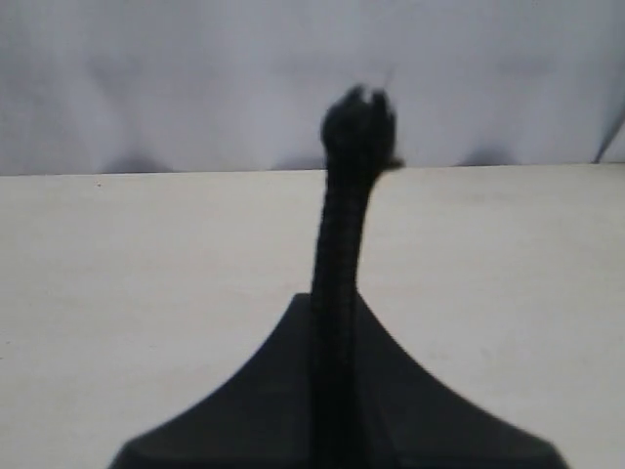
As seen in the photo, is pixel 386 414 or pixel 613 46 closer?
pixel 386 414

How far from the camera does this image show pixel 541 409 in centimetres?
33.5

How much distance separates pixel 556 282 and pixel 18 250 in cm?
47.0

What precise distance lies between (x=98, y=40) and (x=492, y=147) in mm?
405

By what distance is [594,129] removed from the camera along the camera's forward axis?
52.3 centimetres

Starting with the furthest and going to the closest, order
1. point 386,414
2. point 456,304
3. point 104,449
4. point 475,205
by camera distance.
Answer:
point 475,205
point 456,304
point 104,449
point 386,414

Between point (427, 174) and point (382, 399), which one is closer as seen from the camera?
point (382, 399)

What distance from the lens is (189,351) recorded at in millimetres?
358

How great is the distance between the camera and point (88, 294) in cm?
39.4

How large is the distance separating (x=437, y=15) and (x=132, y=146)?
321 mm

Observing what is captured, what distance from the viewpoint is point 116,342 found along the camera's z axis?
0.363 metres

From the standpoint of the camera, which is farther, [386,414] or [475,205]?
[475,205]

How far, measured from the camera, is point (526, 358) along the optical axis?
36.4 cm

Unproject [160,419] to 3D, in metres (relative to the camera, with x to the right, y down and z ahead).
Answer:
(-0.100, 0.134, 0.321)

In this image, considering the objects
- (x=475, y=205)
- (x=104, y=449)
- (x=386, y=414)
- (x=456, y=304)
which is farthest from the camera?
(x=475, y=205)

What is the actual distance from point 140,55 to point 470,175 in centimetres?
35.5

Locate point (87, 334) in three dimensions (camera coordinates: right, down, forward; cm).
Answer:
(-16.9, 8.9, 36.7)

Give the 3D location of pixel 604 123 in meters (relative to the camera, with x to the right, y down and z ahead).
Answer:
(0.312, -0.099, 0.518)

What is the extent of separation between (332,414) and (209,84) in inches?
16.33

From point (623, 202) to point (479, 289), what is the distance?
0.218 metres

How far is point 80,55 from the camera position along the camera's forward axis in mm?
429

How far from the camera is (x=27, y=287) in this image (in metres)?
0.397

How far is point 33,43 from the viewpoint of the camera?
16.57 inches
